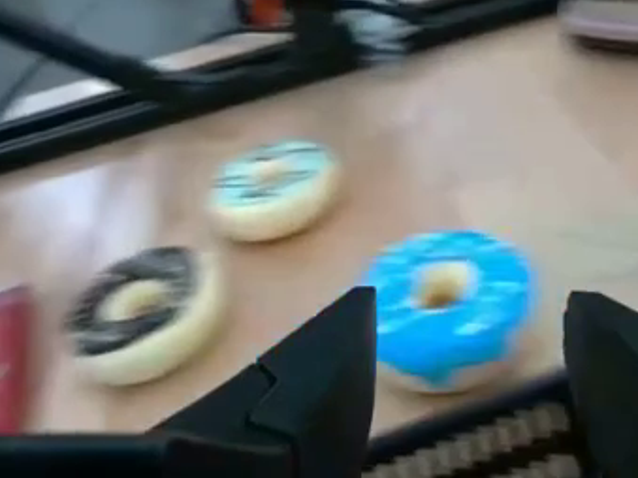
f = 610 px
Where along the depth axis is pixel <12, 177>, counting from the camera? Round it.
23in
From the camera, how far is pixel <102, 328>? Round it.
13in
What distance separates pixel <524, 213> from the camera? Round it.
13in
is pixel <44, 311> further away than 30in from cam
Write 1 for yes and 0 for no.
0
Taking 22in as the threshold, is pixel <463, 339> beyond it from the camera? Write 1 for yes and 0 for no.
0
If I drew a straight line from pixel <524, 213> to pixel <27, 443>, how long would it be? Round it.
13in
